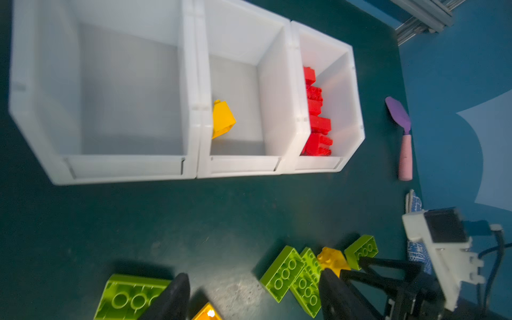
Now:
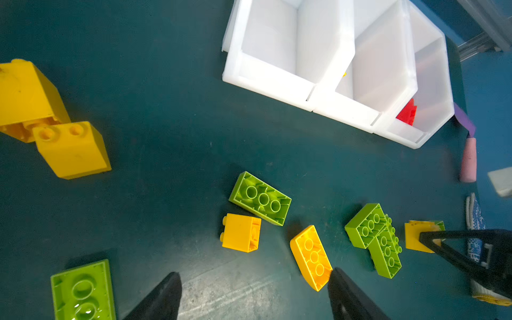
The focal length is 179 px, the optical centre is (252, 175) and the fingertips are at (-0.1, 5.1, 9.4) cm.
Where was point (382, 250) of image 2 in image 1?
[301, 294]
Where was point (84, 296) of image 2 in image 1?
out of view
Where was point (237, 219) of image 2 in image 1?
out of view
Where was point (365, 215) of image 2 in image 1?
[278, 264]
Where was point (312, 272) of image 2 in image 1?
out of view
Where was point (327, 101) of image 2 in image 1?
[206, 167]
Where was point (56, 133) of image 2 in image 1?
out of view
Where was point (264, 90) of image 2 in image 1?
[120, 178]
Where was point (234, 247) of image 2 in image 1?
out of view
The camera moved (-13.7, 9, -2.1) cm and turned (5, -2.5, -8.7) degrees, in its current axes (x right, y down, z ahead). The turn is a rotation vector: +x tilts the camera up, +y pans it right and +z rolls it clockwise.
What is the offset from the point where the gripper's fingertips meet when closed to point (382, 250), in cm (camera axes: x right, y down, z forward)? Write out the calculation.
In image 1: (301, 294)
Lens distortion: small
With the camera's turn undone = (301, 294) rotated by (-5, 2.5, 8.7) degrees = (292, 327)
Parallax in x = 292 - 382 = -90 px
Pixels from centre = 292 - 252 = 40 px
Depth = (focal length * move right - pixels from centre * move ahead) / parallax = (179 * (-13.7) - 40 * (-2.1)) / (-90) = (-2452.3 - (-84)) / (-90) = -2368.3 / (-90) = 26.3 cm
Right of the camera: about 19.2 cm
Down from the camera: about 10.2 cm
From the fingertips = (right, down, depth) - fingertips = (19.2, 10.2, 26.3) - (-0.1, 5.1, 9.4) = (19.3, 5.1, 16.9) cm
Between the fingers? no
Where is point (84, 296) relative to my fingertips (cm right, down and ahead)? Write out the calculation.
In image 1: out of view, so can't triangulate
Estimated depth: about 13.6 cm
Right of the camera: about -12.8 cm
Down from the camera: about 8.6 cm
From the fingertips = (right, down, depth) - fingertips = (-12.8, 8.6, 13.6) - (-0.1, 5.1, 9.4) = (-12.7, 3.5, 4.2) cm
Between the fingers? no
